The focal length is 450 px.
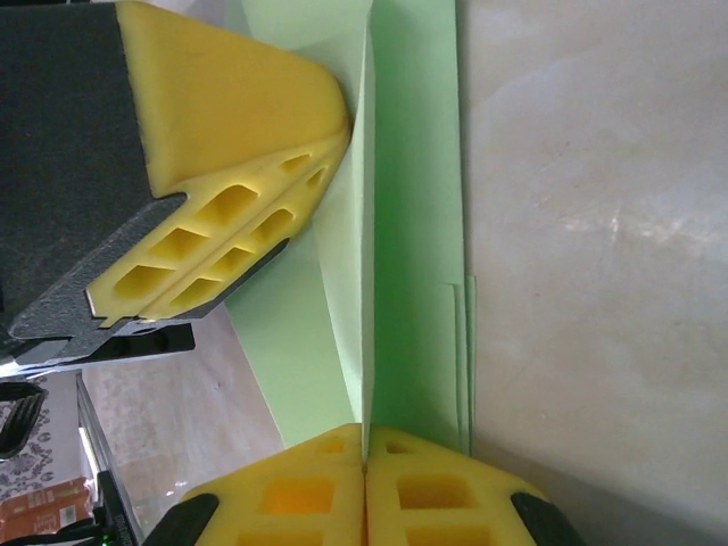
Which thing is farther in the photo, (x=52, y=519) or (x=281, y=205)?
(x=52, y=519)

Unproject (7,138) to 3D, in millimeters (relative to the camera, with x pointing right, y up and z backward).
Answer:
(-60, 23, -74)

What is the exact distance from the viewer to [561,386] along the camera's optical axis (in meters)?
0.07

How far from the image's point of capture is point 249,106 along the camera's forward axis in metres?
0.08

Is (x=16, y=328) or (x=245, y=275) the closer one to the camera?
(x=16, y=328)

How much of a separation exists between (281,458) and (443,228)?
0.05 m

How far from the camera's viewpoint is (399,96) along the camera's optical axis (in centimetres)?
8.7

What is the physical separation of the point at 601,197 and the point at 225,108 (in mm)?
61

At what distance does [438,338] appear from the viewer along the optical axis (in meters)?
0.09

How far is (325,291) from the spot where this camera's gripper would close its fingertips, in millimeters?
39

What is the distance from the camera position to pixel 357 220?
0.314 ft

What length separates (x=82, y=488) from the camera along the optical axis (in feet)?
1.74

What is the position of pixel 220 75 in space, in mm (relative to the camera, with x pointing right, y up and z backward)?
(-25, 35, -77)

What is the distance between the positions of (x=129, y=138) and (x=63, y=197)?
0.57 inches

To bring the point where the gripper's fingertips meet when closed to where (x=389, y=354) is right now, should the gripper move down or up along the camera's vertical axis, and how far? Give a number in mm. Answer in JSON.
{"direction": "up", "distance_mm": 19}

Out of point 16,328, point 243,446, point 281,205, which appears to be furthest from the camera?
point 243,446

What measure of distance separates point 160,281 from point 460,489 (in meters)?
0.07

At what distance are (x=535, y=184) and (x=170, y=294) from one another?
0.250ft

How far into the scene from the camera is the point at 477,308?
0.260ft

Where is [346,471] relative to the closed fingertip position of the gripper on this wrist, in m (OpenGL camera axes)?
(-0.003, 0.005, 0.023)

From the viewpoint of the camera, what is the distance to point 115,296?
8.4 centimetres

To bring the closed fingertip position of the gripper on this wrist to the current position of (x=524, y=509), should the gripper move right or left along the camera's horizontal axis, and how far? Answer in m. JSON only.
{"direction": "right", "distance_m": 0.021}

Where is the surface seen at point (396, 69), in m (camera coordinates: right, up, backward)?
(0.006, 0.040, -0.087)

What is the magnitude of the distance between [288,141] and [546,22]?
45 mm

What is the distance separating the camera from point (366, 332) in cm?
9.1

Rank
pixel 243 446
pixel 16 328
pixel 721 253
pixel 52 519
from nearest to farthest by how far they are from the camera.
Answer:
1. pixel 721 253
2. pixel 16 328
3. pixel 243 446
4. pixel 52 519

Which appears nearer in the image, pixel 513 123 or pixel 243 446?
pixel 513 123
